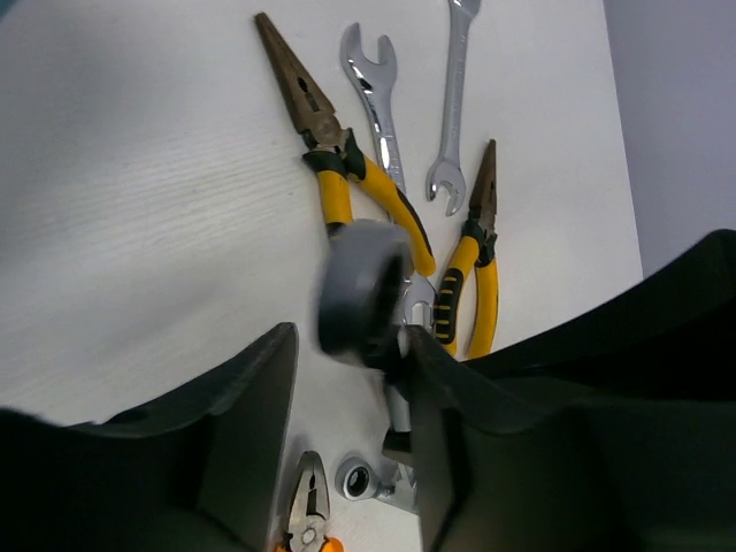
pixel column 337, row 146 z distance from camera:
0.230 m.
distance camera to pixel column 243, row 188:
0.208 m.
pixel column 435, row 407 distance from lens:
0.080 m.
camera range to pixel column 558, row 345:
0.134 m.
